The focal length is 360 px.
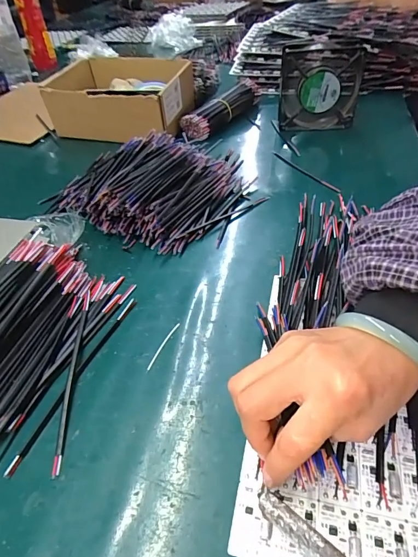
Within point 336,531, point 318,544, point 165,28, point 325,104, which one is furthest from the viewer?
point 165,28

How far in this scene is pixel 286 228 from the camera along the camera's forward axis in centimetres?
43.9

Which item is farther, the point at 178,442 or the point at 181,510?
the point at 178,442

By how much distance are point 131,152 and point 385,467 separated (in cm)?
45.2

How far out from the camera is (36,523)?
23.5cm

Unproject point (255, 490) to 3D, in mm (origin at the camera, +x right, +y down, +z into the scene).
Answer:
(30, 139, 239)

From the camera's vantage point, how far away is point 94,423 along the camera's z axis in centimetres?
28.2

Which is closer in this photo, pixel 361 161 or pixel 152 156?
pixel 152 156

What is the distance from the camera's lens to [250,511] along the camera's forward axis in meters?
0.230

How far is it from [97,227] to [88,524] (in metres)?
0.329

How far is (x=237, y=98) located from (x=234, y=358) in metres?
0.515

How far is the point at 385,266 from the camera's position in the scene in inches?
10.18

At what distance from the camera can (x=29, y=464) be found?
0.858ft

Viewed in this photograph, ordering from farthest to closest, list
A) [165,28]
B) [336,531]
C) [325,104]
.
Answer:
[165,28]
[325,104]
[336,531]

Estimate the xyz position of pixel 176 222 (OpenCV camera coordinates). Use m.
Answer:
(-0.038, -0.066, 0.436)

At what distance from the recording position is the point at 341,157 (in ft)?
2.024

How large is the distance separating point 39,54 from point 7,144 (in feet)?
1.869

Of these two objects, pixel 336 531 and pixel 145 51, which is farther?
pixel 145 51

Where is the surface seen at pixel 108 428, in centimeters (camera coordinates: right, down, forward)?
(-7.7, 11.5, 27.9)

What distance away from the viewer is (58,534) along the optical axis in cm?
23.1

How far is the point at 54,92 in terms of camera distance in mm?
607

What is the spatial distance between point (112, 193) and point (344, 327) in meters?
0.300

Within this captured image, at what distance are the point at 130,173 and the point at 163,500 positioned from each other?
0.364m
